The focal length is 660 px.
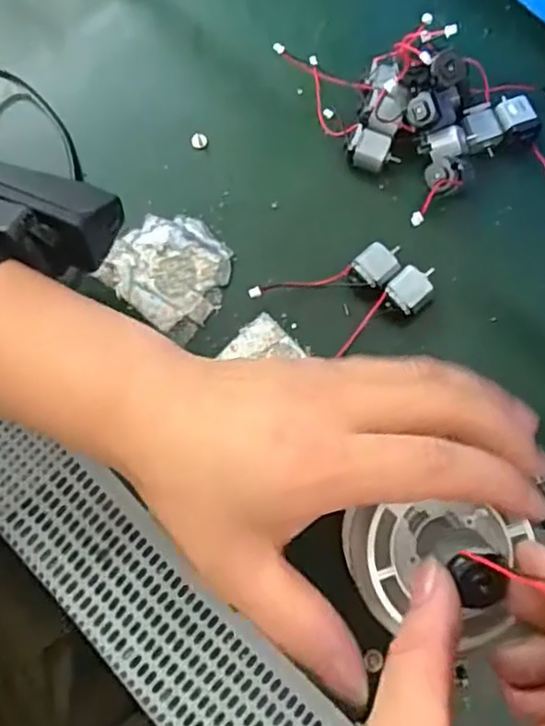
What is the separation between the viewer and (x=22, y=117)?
0.365 metres

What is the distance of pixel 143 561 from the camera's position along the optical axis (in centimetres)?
30.5

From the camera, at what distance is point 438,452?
19.6 centimetres

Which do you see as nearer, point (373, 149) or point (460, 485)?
point (460, 485)

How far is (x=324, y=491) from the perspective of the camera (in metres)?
0.202

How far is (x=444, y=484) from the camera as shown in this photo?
19.3 cm

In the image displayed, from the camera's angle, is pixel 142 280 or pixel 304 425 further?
pixel 142 280

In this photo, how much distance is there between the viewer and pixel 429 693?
0.577ft

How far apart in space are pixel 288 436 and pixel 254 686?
140 millimetres

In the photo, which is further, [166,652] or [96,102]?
[96,102]

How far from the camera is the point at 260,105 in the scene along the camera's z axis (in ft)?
1.160

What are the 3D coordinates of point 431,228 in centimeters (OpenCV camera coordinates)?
(8.2, -7.0, 32.9)

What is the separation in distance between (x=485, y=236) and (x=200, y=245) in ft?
0.476

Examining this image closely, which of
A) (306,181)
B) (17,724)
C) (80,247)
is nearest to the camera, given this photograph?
(80,247)

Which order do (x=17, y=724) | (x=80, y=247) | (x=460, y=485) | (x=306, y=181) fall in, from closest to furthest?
(x=460, y=485), (x=80, y=247), (x=17, y=724), (x=306, y=181)

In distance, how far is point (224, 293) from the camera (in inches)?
12.97

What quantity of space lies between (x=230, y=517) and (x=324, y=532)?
71 mm

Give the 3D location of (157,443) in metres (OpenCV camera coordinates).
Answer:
(-0.036, 0.025, 0.222)

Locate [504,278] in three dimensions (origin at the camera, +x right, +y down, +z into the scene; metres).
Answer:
(0.116, -0.042, 0.318)

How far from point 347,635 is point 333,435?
57 mm

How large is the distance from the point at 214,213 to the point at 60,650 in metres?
0.218

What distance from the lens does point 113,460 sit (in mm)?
232

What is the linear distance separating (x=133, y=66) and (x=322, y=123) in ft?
0.393
